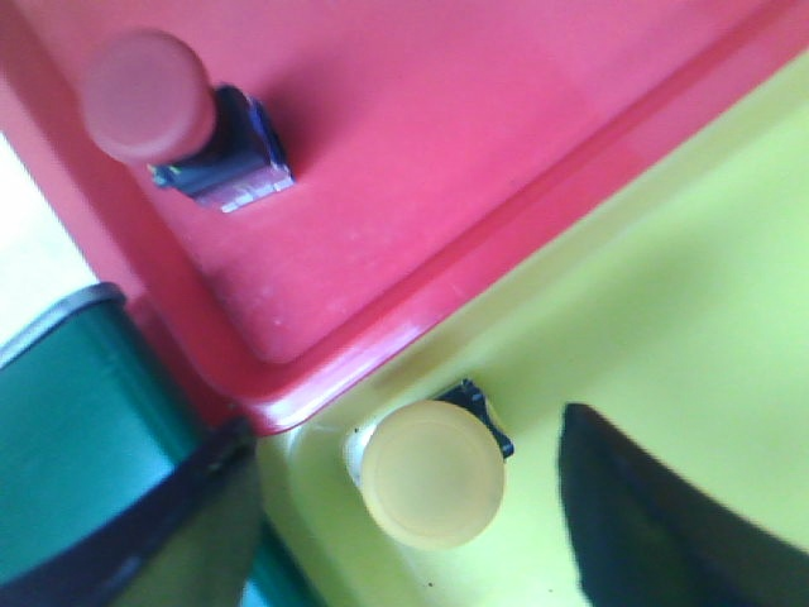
Is the yellow button too wide to fit between gripper fingers that open to 2.9 inches? Yes or no?
No.
To land on the red tray at column 453, row 132, should the yellow button move up or down on screen?
up
Is the red tray at column 453, row 132 farther from the camera than the yellow button? Answer farther if so, closer if not.
farther
